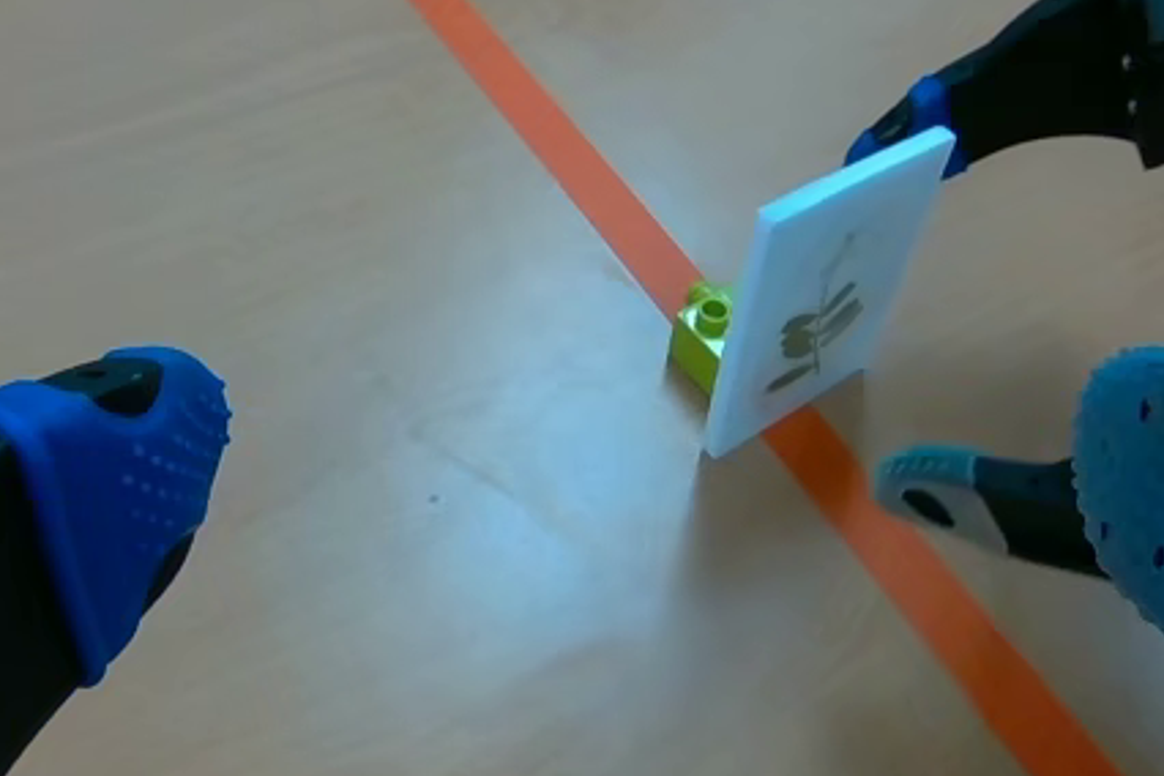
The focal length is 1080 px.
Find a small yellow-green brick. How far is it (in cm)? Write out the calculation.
Location: (700, 334)
Opposite edges: (686, 385), (710, 284)
Size in pixels = √((710 − 686)² + (385 − 284)²) = 104 px
Actual size ≈ 3.0 cm
Depth = focal length × actual size / size in pixels = 1080 × 3.0 / 104 = 31.2 cm
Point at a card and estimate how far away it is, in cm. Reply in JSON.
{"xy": [832, 293], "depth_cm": 26.8}
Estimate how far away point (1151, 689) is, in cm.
27.0
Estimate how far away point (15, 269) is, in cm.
32.0
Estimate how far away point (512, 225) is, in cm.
33.9
